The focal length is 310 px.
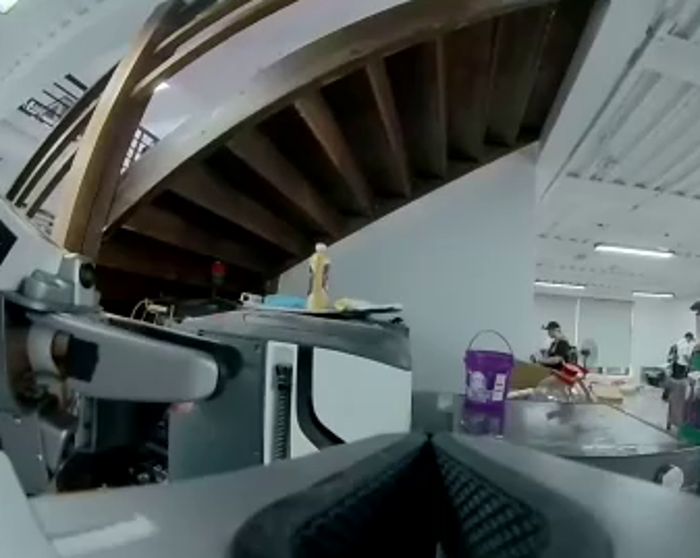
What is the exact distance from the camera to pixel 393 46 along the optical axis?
90.6 centimetres

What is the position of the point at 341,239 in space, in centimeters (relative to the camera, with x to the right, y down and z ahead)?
(-6.1, -27.0, 217.4)

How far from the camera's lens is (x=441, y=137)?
61.27 inches

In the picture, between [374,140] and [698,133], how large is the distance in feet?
7.618

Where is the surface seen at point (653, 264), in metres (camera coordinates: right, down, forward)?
(4.051, -0.209, 2.992)

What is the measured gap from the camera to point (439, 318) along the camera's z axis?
6.498 ft

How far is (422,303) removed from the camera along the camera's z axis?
201.2cm

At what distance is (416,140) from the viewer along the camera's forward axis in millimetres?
1623

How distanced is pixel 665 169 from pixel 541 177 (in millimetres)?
1195

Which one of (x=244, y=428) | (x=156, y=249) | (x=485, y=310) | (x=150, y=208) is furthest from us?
(x=485, y=310)

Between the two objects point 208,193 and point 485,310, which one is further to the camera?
point 485,310

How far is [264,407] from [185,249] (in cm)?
127.7

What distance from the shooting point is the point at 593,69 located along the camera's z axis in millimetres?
1029

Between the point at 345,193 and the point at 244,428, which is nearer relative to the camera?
the point at 244,428

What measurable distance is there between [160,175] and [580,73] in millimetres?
1864

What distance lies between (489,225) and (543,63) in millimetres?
1069

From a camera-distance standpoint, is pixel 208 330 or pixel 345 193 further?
pixel 345 193

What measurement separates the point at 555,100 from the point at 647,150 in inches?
41.51

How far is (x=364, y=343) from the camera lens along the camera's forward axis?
799mm

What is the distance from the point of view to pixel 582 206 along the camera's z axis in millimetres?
2737

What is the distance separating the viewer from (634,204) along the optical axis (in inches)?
91.91

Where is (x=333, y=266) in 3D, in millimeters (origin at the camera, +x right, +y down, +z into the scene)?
(-115, -85, 2173)

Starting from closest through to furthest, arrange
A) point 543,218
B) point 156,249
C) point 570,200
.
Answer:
point 156,249 → point 570,200 → point 543,218
